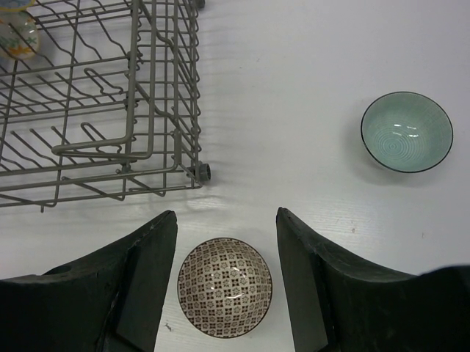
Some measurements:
In a straight line, how far is the teal bowl at 407,132 from the fingertips? Answer in a sentence. Answer: That's about 36.2 cm.
Please report the distance between the fingertips and the brown-patterned bowl at 224,279. Answer in a sentence. Answer: It's 27.8 cm.
